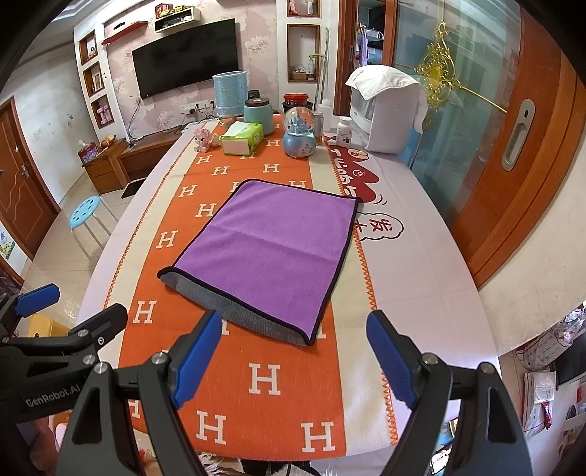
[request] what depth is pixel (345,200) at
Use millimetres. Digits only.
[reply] 495
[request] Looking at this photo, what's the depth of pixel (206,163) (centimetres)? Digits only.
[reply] 63.6
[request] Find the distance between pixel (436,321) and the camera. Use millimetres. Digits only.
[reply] 323
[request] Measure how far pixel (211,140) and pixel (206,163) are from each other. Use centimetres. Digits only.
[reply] 11.5
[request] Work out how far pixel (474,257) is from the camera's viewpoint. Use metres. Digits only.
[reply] 0.379
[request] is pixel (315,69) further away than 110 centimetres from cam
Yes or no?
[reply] Yes
